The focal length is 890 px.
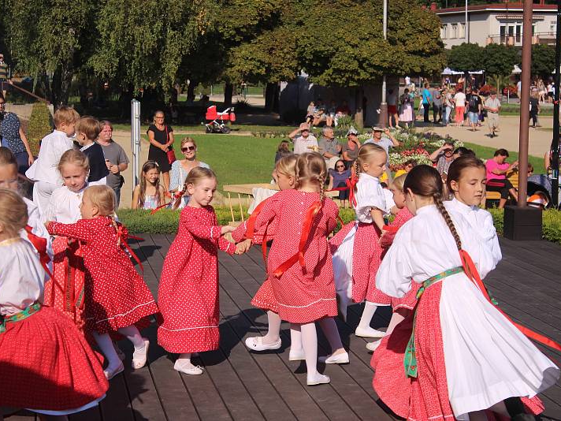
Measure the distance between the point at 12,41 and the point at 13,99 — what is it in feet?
41.6

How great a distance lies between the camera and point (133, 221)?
1196 centimetres

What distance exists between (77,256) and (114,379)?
0.92 m

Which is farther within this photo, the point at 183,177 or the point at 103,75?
the point at 103,75

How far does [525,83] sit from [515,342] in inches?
304

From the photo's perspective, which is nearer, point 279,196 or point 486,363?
point 486,363

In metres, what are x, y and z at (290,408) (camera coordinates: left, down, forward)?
(-0.06, 1.28, 5.73)

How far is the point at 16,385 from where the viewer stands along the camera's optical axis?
4.49m

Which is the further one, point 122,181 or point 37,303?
point 122,181

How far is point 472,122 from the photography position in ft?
118

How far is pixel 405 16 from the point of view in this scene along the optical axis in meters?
35.8

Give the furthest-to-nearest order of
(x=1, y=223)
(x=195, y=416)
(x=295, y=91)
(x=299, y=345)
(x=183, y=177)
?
(x=295, y=91) > (x=183, y=177) > (x=299, y=345) > (x=195, y=416) > (x=1, y=223)

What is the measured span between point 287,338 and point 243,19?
29128 mm

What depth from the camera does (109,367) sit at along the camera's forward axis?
6.14 meters

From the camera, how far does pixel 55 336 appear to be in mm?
4665

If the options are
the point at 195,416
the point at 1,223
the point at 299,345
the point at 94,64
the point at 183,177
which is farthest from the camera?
the point at 94,64

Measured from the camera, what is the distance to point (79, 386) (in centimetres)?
470

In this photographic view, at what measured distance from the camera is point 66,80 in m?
32.5

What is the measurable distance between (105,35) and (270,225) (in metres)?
26.3

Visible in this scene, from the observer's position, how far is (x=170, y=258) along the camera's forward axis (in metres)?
6.39

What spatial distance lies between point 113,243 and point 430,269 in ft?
7.49

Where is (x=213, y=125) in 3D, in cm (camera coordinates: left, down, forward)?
(244, -310, 3257)

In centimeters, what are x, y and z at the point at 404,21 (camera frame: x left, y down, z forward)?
(-495, -753, 3556)
